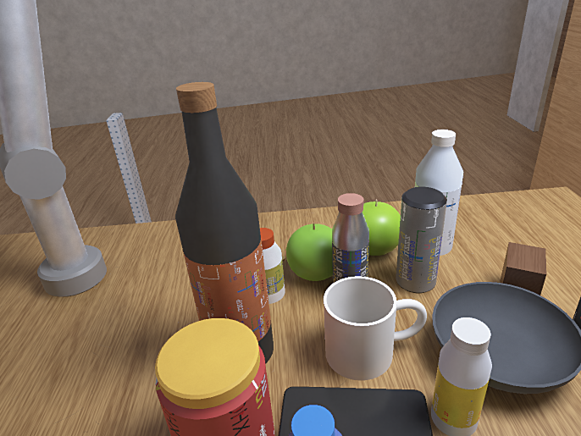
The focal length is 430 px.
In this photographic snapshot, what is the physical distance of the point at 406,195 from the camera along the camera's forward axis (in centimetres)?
51.6

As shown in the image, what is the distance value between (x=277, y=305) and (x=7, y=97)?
0.394 metres

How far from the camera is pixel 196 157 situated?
367mm

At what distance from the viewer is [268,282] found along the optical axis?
549mm

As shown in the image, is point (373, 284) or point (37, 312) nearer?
point (373, 284)

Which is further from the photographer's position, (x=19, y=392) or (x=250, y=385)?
(x=19, y=392)

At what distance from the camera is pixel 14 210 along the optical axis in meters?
2.277

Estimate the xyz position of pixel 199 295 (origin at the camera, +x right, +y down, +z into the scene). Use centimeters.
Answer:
(-8.8, 7.6, 42.6)

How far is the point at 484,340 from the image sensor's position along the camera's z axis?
34.3 centimetres

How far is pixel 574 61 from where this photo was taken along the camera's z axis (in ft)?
4.902

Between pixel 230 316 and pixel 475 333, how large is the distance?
22.4cm

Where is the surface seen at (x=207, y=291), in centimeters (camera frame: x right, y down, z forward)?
(-7.9, 7.0, 41.5)

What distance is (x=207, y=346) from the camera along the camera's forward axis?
0.353 meters

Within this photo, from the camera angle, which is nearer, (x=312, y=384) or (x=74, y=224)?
(x=312, y=384)

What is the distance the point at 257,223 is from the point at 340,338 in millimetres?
143

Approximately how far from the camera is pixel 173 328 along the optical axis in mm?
543

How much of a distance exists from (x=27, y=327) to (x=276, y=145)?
2.370 metres

